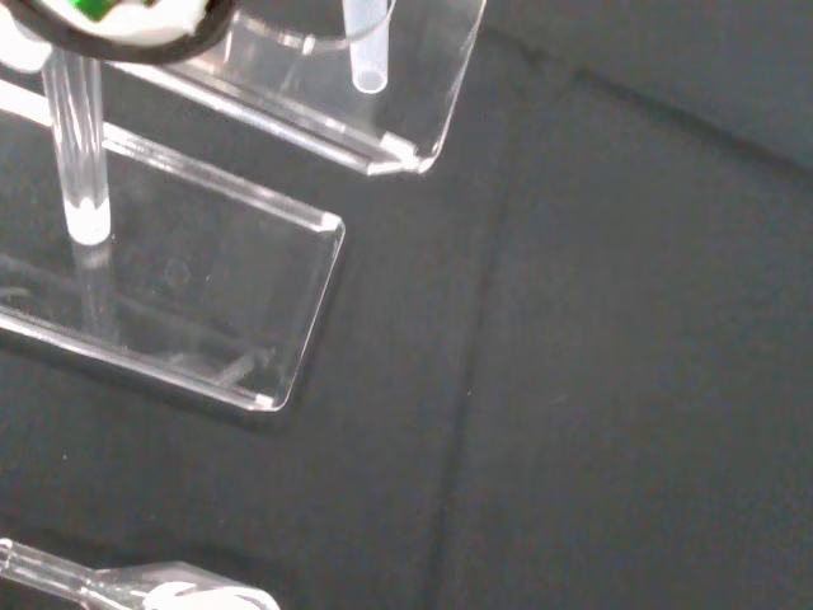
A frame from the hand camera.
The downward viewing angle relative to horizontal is 62°.
